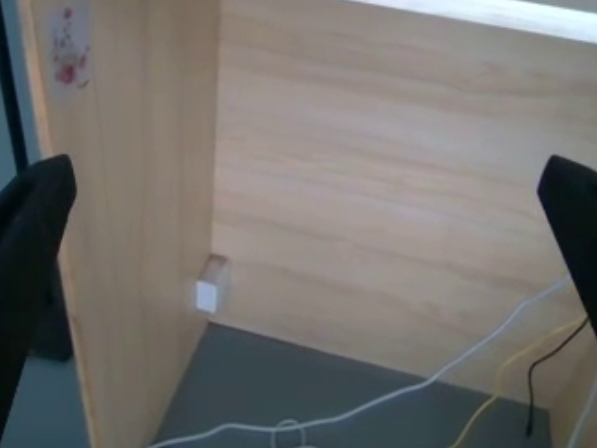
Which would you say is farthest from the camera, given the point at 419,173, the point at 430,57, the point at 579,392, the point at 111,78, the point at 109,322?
the point at 579,392

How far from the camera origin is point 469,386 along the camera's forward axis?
47.64 inches

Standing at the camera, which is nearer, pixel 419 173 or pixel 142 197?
pixel 142 197

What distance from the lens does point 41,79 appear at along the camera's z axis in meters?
0.486

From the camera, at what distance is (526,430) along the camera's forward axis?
3.799 feet

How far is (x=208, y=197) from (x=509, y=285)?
0.543 metres

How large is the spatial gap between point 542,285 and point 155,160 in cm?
68.4

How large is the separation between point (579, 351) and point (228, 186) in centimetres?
68.7

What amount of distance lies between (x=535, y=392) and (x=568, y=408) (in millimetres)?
67

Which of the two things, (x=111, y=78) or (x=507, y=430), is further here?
(x=507, y=430)

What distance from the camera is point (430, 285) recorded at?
3.588ft

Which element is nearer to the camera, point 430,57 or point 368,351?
point 430,57

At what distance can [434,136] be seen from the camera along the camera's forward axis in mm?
928

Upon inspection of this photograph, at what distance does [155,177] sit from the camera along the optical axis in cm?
78.7

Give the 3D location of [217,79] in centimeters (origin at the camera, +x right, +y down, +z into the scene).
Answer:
(-13.1, -22.8, 93.7)

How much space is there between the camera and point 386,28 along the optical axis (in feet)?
2.768

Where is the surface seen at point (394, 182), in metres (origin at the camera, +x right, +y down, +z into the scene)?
(0.151, -0.067, 0.986)

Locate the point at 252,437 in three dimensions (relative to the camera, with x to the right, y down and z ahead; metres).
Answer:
(-0.087, 0.387, 1.097)

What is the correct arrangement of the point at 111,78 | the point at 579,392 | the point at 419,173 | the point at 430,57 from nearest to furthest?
1. the point at 111,78
2. the point at 430,57
3. the point at 419,173
4. the point at 579,392

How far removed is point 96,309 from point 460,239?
0.606 meters

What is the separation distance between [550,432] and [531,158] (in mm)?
555

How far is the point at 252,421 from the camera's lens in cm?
112.5

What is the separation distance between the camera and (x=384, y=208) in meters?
1.021
